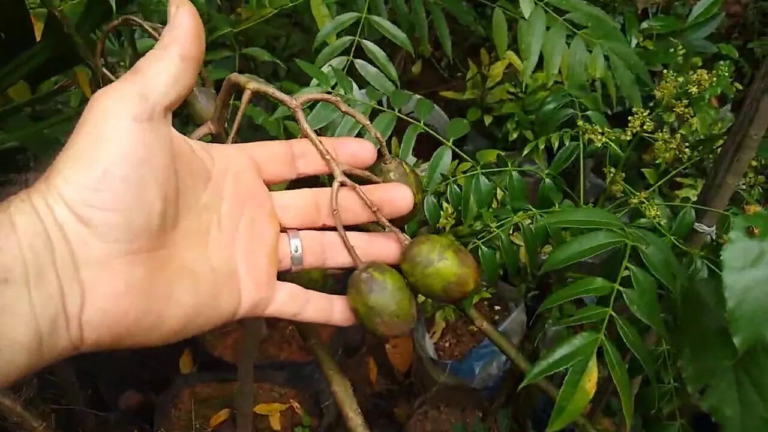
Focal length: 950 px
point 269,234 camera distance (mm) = 600
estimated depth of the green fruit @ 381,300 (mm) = 526
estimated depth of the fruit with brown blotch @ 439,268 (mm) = 529
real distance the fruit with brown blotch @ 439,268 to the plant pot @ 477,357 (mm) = 321
